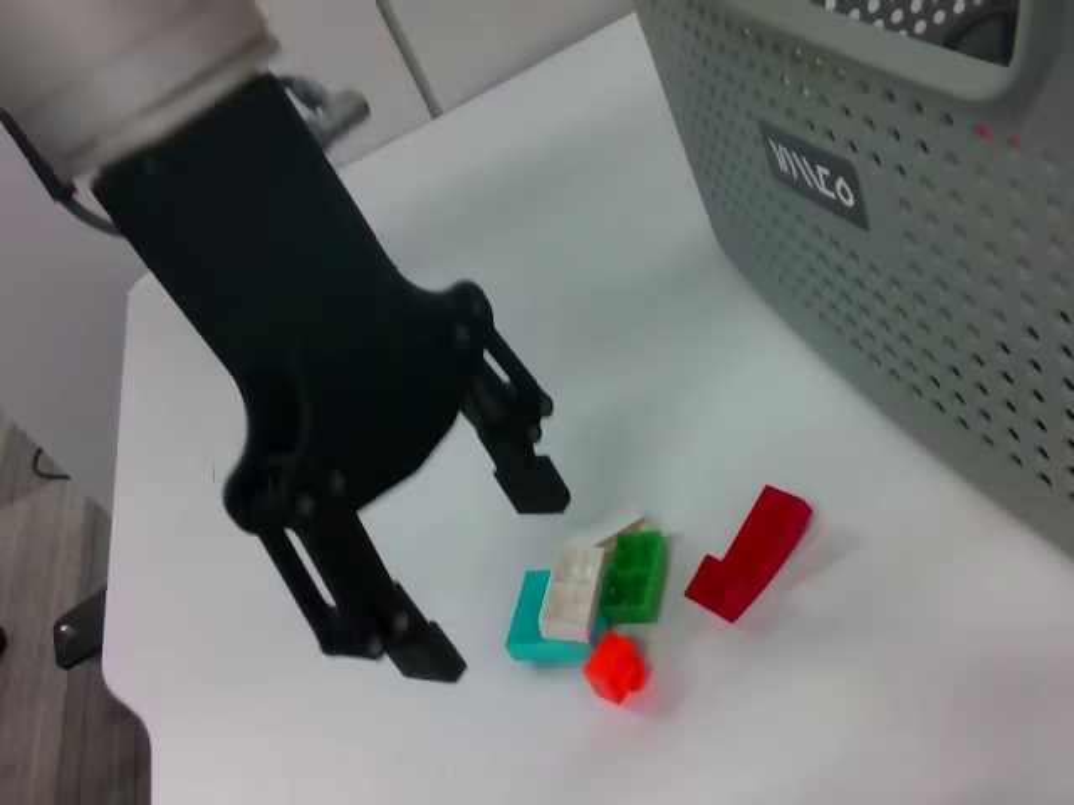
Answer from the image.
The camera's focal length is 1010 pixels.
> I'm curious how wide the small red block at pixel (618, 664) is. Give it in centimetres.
Looks like 1.9 centimetres.
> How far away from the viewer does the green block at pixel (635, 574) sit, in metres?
The camera is 0.341 metres from the green block at pixel (635, 574).
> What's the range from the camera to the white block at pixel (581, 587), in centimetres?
33.2 centimetres or so.
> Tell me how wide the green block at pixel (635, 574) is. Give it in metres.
About 0.019 metres.
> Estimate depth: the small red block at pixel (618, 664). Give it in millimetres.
I'd say 313 millimetres.
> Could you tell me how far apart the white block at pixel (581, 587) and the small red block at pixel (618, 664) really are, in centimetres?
Around 2.9 centimetres.
